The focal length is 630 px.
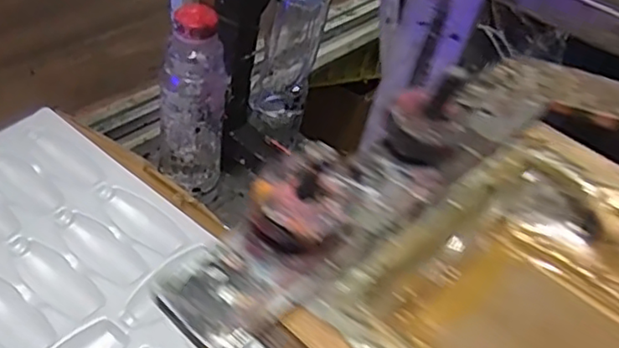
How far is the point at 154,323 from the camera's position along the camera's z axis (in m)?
0.50

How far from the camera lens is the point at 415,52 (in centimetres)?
45.3

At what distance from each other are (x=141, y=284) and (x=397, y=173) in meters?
0.36

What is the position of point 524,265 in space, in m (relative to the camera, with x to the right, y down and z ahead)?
(0.082, 0.036, 0.251)

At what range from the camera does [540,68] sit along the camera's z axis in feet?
1.01

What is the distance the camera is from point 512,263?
251 mm

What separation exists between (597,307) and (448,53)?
0.23 m

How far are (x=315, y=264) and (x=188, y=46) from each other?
0.40 meters

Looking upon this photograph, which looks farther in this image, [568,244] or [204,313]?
[568,244]

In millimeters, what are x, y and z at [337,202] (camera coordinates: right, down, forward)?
(9, 9, 200)

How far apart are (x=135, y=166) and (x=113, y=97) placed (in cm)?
24.0

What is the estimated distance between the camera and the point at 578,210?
260 mm

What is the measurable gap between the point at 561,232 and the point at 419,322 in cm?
7.6

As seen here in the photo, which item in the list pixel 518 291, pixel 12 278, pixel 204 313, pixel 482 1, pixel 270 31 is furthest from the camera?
pixel 270 31

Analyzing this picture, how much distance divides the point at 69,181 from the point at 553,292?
49.6 cm

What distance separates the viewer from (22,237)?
0.55 metres

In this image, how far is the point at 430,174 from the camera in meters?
0.24

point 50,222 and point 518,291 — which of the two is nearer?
point 518,291

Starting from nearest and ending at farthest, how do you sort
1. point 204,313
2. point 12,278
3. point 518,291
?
point 204,313 < point 518,291 < point 12,278

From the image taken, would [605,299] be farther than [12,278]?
No

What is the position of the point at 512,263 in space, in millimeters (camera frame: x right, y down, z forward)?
(77, 35, 251)

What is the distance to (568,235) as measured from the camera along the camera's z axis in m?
0.26

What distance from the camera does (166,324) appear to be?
1.659 ft
